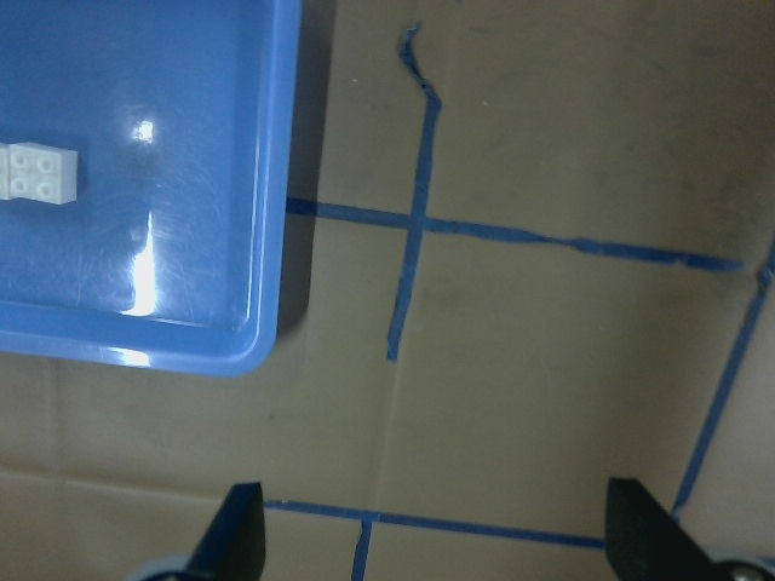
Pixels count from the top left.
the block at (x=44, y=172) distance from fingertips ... 32.1 cm
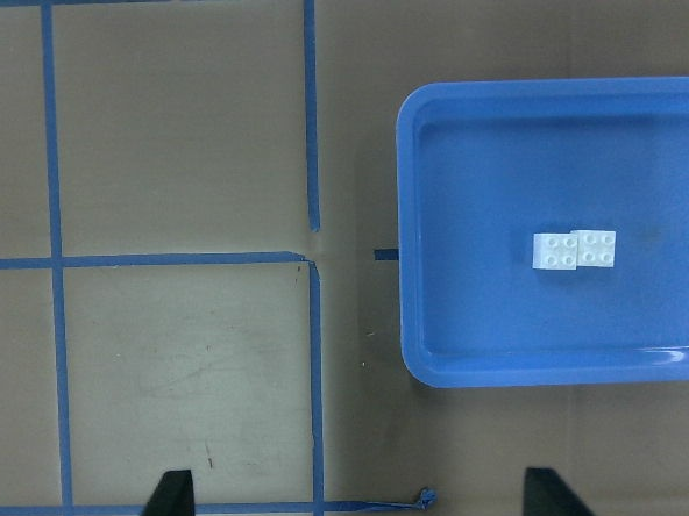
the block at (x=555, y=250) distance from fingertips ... 38.7 cm
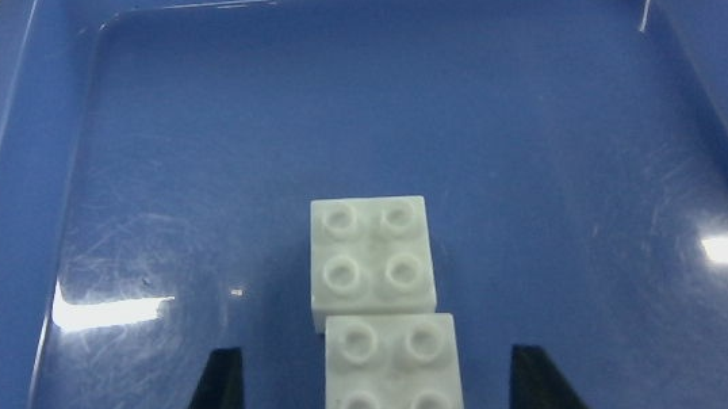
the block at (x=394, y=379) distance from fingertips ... 1.1 cm
